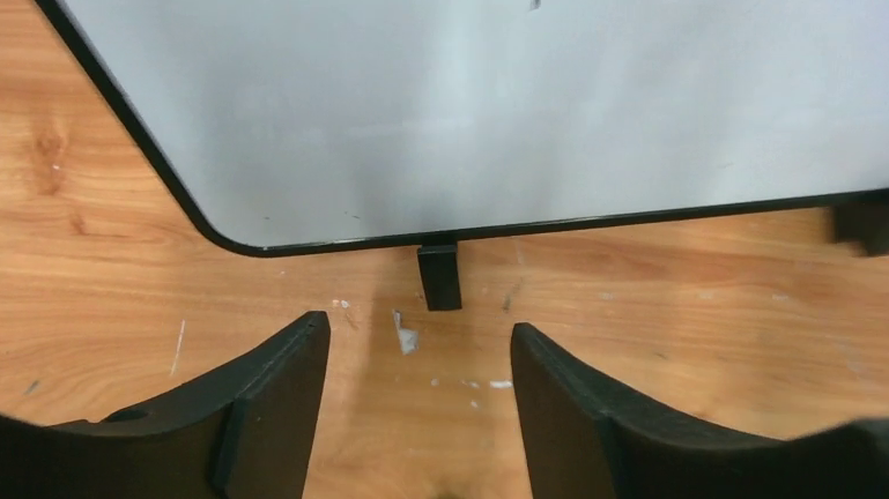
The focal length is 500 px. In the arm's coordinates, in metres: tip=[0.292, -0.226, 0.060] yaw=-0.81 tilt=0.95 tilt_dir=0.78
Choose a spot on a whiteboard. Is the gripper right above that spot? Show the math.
Whiteboard: pixel (358, 112)
Where the gripper would land: (422, 324)
Gap right in the picture ≈ -0.016 m
Gap up in the picture ≈ 0.058 m
Picture right, in the arm's axes = (cos(yaw), sin(yaw)) = (cos(-0.81), sin(-0.81)) = (0.689, -0.724)
Picture up, in the arm's axes = (-sin(yaw), cos(yaw)) = (0.724, 0.689)
Move = gap right × picture right + gap up × picture up = -0.016 × (0.689, -0.724) + 0.058 × (0.724, 0.689) = (0.031, 0.052) m
New position = tip + move = (0.292, -0.226) + (0.031, 0.052) = (0.323, -0.174) m
Length of the move = √(0.031² + 0.052²) = 0.061 m
Lined up (within 0.02 m)? 0.061 ≥ 0.02, so no
